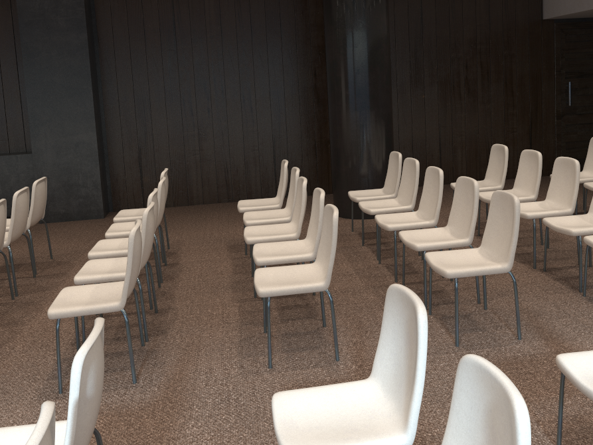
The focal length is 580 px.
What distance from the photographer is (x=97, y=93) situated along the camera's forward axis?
314 inches

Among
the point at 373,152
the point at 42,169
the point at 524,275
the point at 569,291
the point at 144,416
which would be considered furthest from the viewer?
the point at 42,169

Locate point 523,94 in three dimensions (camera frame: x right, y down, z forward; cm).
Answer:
(355, -198, 888)

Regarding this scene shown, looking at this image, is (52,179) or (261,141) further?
(261,141)

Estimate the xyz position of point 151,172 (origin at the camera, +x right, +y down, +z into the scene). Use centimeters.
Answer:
(-208, -72, 836)

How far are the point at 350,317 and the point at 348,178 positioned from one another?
3.02 meters

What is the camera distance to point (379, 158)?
22.9 feet

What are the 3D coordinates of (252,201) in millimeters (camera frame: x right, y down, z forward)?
(-466, -226, 6224)

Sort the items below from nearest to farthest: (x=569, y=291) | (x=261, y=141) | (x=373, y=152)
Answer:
(x=569, y=291) → (x=373, y=152) → (x=261, y=141)

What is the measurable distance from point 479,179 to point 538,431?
663cm

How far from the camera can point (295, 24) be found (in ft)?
26.8

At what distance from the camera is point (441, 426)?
298cm

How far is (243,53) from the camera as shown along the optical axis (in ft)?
26.7

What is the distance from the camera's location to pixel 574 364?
98.7 inches

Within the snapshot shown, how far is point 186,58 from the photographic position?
805 cm

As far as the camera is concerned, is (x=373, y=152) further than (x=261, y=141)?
No

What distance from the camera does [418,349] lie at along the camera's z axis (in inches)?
81.0

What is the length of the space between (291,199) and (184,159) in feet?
10.6

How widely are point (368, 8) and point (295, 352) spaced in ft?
14.3

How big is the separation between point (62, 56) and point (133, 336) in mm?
4808

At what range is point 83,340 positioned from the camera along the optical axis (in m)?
4.06

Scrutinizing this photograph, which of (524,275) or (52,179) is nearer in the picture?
(524,275)

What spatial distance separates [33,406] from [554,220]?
13.0 ft
